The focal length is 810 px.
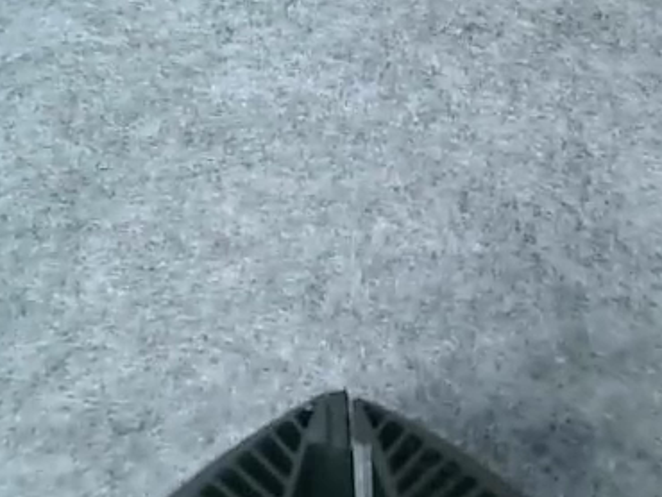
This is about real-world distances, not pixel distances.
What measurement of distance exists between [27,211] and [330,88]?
85mm

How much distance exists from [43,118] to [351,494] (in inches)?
5.76

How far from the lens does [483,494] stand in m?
0.10

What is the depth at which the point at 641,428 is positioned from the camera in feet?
0.58

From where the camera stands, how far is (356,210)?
0.21 meters

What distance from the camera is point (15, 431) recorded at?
178 millimetres

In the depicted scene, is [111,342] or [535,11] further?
[535,11]

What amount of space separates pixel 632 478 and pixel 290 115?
12.7 centimetres

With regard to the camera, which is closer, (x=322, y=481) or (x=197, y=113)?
(x=322, y=481)

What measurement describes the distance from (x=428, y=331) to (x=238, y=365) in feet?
0.15

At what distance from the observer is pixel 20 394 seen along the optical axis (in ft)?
0.60

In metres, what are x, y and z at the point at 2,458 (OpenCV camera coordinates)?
(-0.069, 0.044, 0.175)

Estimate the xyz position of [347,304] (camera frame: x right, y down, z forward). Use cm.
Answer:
(0.4, 1.4, 19.4)

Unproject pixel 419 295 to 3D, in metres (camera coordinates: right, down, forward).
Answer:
(0.022, 0.012, 0.195)

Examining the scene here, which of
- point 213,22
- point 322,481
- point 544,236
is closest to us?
point 322,481

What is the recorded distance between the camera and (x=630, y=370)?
185 millimetres

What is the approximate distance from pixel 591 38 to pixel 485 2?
34mm

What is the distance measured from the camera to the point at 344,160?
215 millimetres

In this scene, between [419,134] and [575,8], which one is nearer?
[419,134]

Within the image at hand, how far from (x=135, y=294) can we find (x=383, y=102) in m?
0.09

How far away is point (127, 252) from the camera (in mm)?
200

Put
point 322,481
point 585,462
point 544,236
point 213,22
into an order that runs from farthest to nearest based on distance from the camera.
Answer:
point 213,22, point 544,236, point 585,462, point 322,481

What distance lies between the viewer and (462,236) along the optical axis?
0.20 metres
